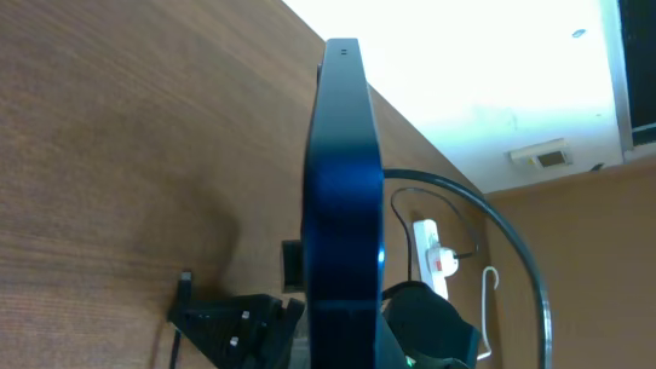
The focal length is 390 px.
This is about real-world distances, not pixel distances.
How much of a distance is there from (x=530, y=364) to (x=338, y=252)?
43.09 inches

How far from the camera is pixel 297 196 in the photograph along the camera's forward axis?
49.2 cm

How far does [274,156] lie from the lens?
0.477 metres

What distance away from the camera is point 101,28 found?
0.342 meters

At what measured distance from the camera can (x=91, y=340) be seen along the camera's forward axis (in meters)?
0.283

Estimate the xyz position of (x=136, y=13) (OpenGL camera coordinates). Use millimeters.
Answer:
(-177, 158, -372)

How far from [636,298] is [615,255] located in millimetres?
101

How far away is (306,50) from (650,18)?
0.558 metres

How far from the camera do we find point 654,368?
772mm

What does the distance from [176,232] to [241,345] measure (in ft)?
0.389

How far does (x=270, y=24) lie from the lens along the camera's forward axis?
52.7cm

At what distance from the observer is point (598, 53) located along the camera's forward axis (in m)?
0.619

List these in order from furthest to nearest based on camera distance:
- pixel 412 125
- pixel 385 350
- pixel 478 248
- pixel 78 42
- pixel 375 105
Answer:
pixel 478 248 > pixel 412 125 > pixel 375 105 > pixel 78 42 > pixel 385 350

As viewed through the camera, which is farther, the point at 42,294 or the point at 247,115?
the point at 247,115

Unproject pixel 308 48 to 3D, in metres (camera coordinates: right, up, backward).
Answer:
(-0.029, 0.200, -0.585)

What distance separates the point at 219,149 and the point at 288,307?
0.629ft

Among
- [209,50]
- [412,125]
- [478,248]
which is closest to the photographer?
[209,50]

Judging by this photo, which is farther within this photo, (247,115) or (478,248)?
(478,248)

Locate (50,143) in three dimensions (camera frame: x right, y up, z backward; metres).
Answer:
(-0.201, 0.030, -0.292)

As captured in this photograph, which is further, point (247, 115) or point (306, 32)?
point (306, 32)

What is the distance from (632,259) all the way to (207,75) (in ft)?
3.208

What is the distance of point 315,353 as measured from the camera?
2.45 inches

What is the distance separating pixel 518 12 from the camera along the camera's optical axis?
0.553m
